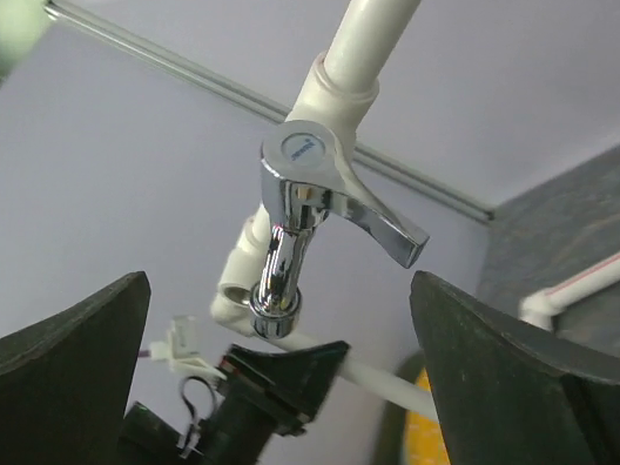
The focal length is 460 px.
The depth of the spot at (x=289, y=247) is 182 millimeters.
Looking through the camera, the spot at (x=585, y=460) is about 68 millimeters away.
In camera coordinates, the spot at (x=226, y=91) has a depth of 865 millimeters.
